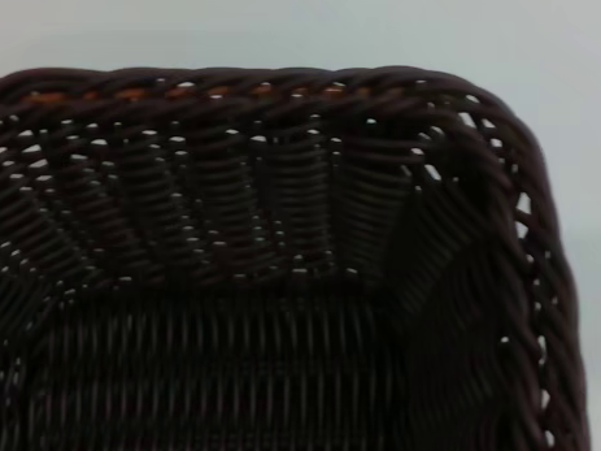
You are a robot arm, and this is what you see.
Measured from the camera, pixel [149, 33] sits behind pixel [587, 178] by 5.1 cm.
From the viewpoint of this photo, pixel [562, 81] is 32.8 cm away.
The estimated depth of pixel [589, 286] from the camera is 29.3 cm.
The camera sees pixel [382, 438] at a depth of 27.0 cm.
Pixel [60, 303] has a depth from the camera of 29.7 cm.
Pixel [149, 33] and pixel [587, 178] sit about 20.0 cm from each other.
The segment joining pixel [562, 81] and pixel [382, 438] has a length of 16.5 cm.
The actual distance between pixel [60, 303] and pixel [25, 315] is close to 1.4 cm.
